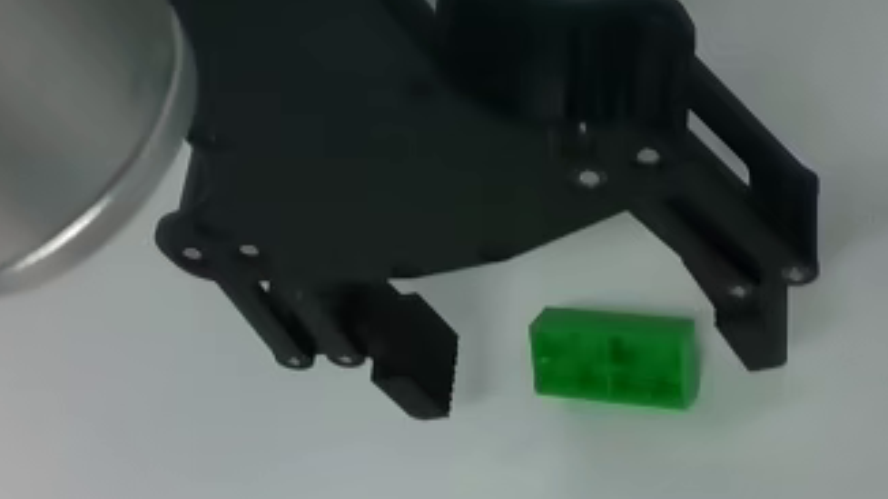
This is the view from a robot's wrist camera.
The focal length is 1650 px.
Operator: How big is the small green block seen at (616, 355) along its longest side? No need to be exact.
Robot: 3 centimeters
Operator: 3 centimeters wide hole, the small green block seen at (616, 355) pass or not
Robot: yes
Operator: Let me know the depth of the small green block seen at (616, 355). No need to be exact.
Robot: 32 centimeters
